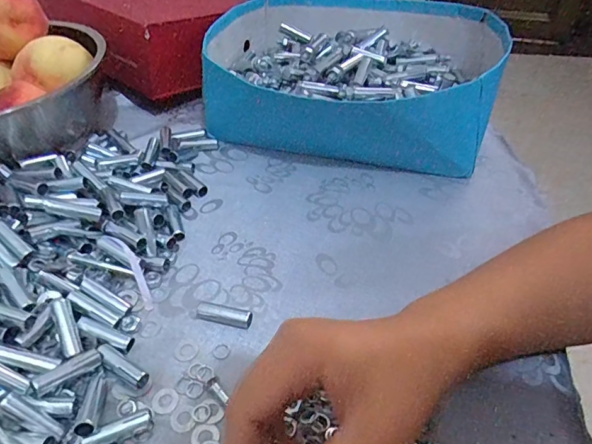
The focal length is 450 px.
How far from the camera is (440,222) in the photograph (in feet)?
1.282

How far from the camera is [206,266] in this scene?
1.194 feet

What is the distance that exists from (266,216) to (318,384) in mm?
225

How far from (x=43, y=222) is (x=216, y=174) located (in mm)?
161

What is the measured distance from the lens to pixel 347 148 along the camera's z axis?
0.448 m

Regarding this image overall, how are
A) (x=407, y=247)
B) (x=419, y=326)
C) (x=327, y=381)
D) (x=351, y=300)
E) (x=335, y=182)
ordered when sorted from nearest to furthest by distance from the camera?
(x=327, y=381)
(x=419, y=326)
(x=351, y=300)
(x=407, y=247)
(x=335, y=182)

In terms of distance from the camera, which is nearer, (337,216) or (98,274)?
(98,274)

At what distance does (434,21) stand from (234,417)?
51.0cm

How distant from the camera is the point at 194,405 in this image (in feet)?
0.917

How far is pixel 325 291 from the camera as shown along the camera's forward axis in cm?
34.2

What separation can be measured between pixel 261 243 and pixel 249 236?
1.3 cm

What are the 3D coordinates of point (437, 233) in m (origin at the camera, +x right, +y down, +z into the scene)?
(0.119, 0.010, 0.382)

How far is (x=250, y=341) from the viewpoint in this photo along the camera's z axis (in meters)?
0.312

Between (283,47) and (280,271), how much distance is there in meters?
0.303

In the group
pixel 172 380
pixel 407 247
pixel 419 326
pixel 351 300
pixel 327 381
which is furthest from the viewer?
pixel 407 247

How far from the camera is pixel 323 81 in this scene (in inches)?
17.10

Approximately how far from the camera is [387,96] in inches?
16.67

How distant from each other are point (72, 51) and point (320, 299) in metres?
0.370

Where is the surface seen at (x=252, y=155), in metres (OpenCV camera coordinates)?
(-0.046, -0.069, 0.471)

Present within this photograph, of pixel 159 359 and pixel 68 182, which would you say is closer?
pixel 159 359

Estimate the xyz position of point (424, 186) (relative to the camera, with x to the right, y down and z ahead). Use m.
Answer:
(0.121, -0.033, 0.427)

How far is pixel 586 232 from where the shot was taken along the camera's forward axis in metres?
0.311

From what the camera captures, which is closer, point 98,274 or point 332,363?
point 332,363
